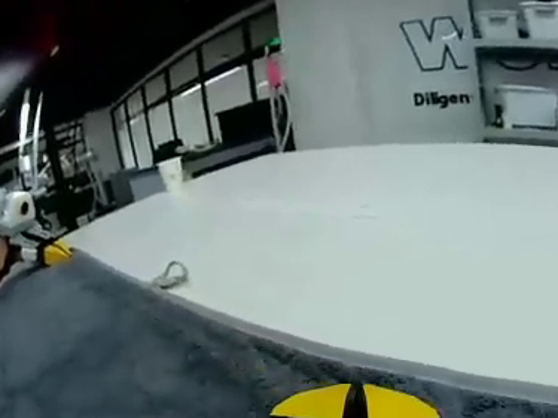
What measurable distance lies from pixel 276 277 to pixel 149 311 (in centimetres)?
10.3

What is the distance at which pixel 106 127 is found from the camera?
244.45 inches

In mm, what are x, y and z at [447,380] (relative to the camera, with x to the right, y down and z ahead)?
(67, 71, 102)

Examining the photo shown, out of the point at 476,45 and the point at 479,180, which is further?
the point at 476,45

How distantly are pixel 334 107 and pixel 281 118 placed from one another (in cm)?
49.4

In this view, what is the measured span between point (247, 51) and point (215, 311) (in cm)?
430.8

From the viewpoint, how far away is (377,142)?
2593 mm

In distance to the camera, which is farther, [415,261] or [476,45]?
[476,45]

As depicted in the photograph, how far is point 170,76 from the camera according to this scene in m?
5.039

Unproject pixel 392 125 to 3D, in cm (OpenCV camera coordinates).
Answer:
(93.4, -73.4, 250.7)

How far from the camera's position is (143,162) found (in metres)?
6.347

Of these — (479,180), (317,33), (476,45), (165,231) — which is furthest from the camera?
(317,33)

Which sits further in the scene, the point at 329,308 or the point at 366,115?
the point at 366,115

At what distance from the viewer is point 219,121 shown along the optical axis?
164.85 inches

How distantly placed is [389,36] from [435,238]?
2621mm

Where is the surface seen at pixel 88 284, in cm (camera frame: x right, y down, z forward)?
(-21.9, 7.5, 30.0)

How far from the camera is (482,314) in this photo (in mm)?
134

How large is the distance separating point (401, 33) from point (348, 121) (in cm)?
90.9

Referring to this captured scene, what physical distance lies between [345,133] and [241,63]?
7.253ft

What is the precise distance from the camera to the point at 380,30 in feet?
7.485

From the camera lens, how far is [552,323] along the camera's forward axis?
107 mm

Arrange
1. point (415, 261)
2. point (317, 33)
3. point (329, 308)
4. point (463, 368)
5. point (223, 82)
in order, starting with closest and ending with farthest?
point (463, 368)
point (329, 308)
point (415, 261)
point (317, 33)
point (223, 82)

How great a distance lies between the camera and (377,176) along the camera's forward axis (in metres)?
0.502
